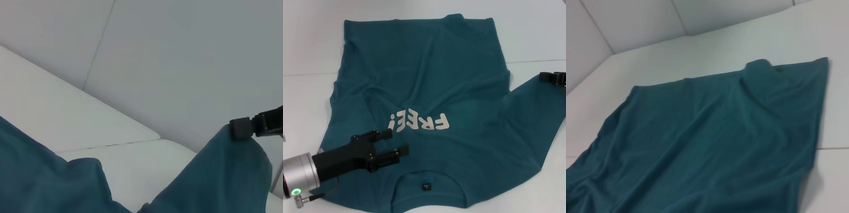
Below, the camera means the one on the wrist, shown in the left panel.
- Please tell me the depth of the spot at (26, 46) as seen from the camera.
[A] 2.21 meters
[B] 1.52 meters
[C] 1.04 meters
- [C] 1.04 meters
- How far off is the spot at (272, 30) from whoever took this picture?
[A] 0.81 meters
[B] 0.57 meters
- [A] 0.81 meters
- what's the real distance the spot at (266, 173) to the spot at (26, 46)
[A] 0.30 meters
[B] 2.83 meters
[C] 0.64 meters
[D] 1.35 meters
- [C] 0.64 meters
- checking depth order, the spot at (175, 45) or the spot at (114, 201) nearer the camera?
[A] the spot at (114, 201)
[B] the spot at (175, 45)
- [A] the spot at (114, 201)
